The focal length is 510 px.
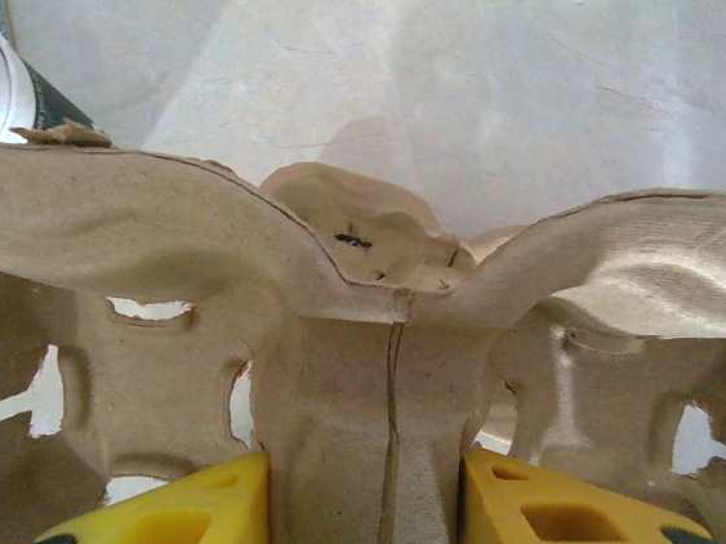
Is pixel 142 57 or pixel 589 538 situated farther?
pixel 142 57

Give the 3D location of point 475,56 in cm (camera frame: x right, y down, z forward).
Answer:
(7.3, -14.0, 33.4)

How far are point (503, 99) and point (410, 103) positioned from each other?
0.059 m

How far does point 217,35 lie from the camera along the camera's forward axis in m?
0.352

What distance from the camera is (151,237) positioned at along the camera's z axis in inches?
3.01

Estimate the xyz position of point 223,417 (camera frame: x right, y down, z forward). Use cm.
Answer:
(-3.2, 3.4, 11.6)

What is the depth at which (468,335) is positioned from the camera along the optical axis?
0.263ft

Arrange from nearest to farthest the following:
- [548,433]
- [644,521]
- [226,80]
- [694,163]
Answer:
[644,521] → [548,433] → [694,163] → [226,80]

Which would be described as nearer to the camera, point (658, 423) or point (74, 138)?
point (74, 138)

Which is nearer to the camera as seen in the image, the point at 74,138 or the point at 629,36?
the point at 74,138

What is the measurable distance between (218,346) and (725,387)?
10.9 cm

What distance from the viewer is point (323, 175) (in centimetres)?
25.8

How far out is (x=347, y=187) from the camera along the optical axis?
0.258m

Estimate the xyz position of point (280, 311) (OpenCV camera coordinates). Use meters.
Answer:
(-0.015, 0.007, 0.091)

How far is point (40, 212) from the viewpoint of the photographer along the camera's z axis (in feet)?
0.241

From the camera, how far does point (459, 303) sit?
0.252ft

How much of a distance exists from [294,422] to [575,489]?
44mm

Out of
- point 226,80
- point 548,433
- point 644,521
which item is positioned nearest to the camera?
point 644,521

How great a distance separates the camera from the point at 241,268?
0.084 meters

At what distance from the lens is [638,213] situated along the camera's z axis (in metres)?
0.073

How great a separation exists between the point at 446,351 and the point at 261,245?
0.110ft

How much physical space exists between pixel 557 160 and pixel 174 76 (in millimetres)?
262

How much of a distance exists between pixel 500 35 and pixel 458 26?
2.8 centimetres
